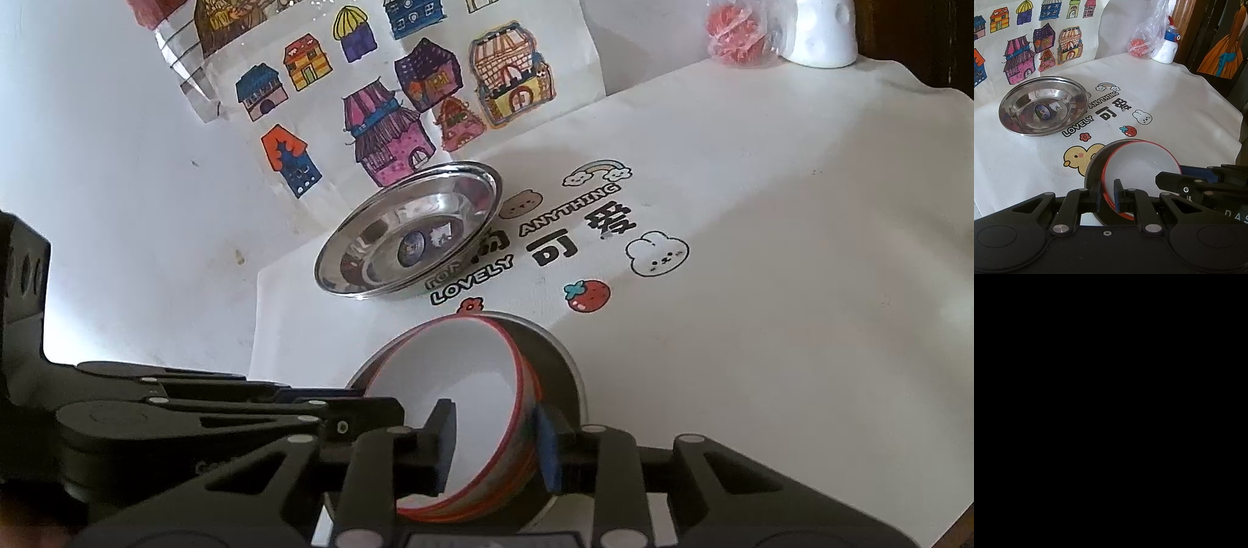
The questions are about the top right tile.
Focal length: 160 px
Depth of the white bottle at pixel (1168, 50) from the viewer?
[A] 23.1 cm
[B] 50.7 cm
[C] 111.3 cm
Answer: B
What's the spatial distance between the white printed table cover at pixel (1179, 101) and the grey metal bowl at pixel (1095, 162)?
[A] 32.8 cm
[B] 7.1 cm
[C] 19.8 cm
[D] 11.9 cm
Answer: A
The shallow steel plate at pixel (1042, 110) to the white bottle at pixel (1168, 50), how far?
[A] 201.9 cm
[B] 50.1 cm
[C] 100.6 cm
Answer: B
